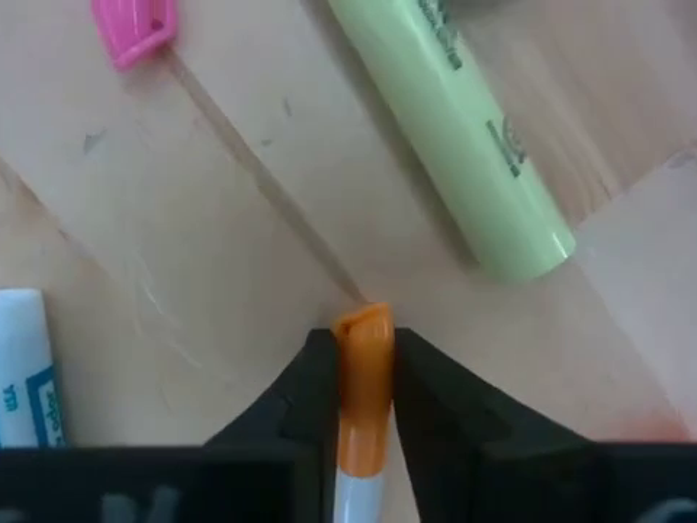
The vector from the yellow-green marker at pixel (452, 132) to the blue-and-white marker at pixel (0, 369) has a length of 4 in.
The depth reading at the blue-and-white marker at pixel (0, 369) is 4 in.
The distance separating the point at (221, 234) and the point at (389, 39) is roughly 2 in.
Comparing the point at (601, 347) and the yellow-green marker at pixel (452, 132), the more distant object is the point at (601, 347).
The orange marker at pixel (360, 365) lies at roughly 4 in from the camera.
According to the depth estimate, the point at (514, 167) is 3 in from the camera.
